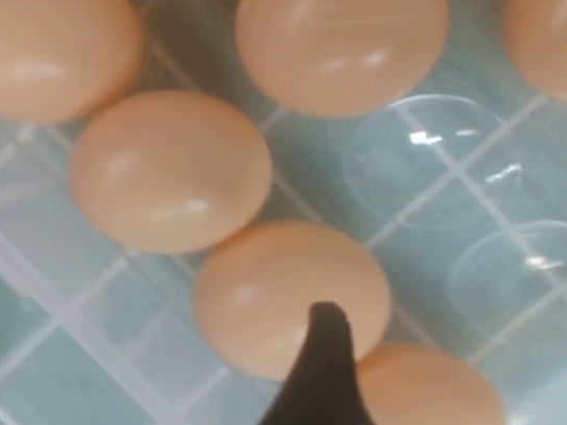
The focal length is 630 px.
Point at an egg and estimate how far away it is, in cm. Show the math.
Pixel: (171, 171)
Endpoints: (70, 171), (271, 171)
Apparent size = 271 − 70 = 201 px
Actual size ≈ 5.0 cm
Distance = focal length × actual size / apparent size = 630 × 5.0 / 201 = 15.7 cm
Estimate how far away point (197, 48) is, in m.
0.18
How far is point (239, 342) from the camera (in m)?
0.16
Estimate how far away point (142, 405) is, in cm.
20.5
